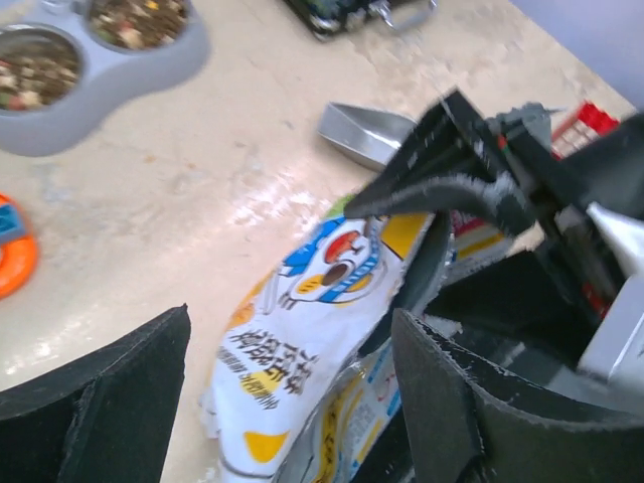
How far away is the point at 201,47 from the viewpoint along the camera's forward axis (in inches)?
22.43

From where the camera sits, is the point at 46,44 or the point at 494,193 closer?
the point at 494,193

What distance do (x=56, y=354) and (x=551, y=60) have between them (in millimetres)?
808

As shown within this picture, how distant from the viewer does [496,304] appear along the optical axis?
24.7 cm

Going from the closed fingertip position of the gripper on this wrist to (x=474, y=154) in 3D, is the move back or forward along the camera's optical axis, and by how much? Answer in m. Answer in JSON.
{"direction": "forward", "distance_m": 0.030}

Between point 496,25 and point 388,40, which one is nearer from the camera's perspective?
point 388,40

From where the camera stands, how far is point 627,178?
170mm

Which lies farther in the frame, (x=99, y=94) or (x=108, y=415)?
(x=99, y=94)

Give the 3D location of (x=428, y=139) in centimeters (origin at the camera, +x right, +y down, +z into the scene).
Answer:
(5.2, -5.0, 21.4)

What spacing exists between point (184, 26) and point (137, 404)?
55.6 centimetres

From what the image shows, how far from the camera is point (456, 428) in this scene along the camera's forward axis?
8.5 centimetres

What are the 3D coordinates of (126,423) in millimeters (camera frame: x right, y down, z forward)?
(-44, 40, 94)

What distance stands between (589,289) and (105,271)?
44.8 centimetres

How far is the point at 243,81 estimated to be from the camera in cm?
58.7

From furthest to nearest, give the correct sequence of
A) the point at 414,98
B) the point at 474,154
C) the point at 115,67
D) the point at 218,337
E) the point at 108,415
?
the point at 414,98 > the point at 115,67 > the point at 218,337 > the point at 474,154 > the point at 108,415

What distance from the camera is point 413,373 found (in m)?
0.119

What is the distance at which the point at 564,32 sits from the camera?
0.717m

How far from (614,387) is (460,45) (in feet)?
2.208

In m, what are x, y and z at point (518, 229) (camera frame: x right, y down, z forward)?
(0.069, -0.004, 0.152)

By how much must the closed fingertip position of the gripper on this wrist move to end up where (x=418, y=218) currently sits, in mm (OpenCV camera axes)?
(63, -38, 89)

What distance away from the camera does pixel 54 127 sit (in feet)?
1.582

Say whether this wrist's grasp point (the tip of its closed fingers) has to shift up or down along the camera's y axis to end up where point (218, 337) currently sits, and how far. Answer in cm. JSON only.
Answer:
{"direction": "down", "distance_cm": 7.7}

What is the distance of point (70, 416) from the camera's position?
72mm

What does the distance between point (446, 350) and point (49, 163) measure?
1.766ft

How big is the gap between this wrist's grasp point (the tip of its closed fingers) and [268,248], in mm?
361

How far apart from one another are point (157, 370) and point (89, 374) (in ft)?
0.096

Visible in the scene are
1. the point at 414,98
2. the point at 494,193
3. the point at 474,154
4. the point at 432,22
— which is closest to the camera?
the point at 494,193
